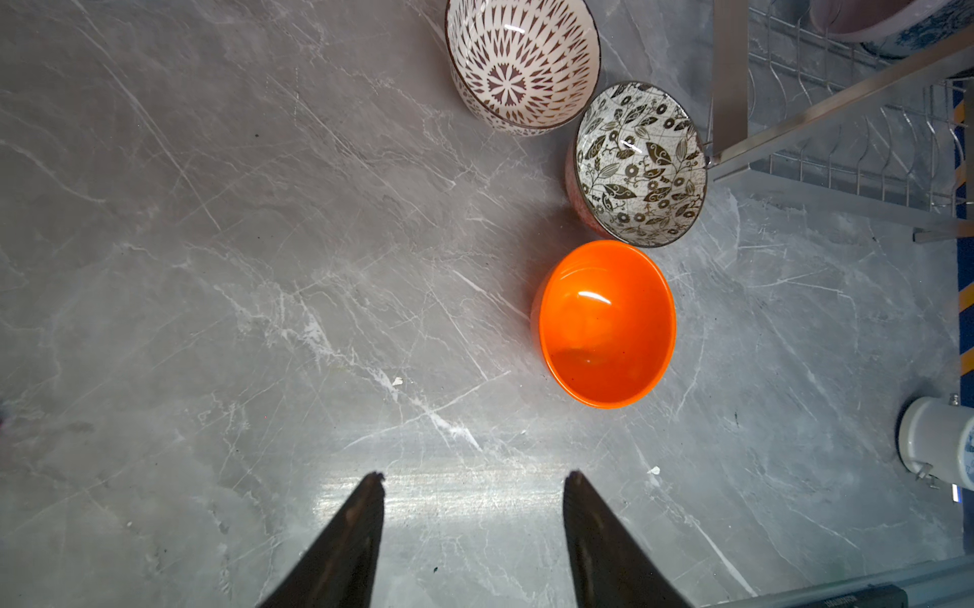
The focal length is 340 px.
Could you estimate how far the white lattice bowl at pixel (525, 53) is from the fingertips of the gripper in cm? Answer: 29.9
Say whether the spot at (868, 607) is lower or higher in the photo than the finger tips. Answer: lower
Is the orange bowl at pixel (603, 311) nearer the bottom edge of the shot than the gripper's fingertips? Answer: no
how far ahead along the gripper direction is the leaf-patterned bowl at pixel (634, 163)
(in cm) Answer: 25.8
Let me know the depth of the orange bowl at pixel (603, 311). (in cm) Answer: 28.0
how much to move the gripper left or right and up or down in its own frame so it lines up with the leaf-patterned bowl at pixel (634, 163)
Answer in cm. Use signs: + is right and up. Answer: 14.0, 5.2
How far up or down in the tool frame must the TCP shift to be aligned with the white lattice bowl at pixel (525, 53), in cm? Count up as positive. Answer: 12.9
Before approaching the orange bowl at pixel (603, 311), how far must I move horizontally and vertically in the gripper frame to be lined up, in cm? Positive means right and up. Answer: 10.5, -4.7
